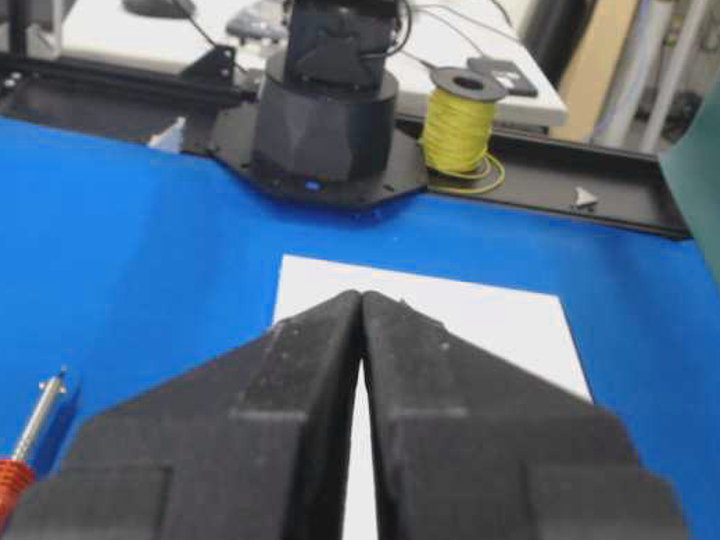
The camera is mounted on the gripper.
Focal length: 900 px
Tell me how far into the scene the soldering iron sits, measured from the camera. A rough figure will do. It's about 0.43 meters away.
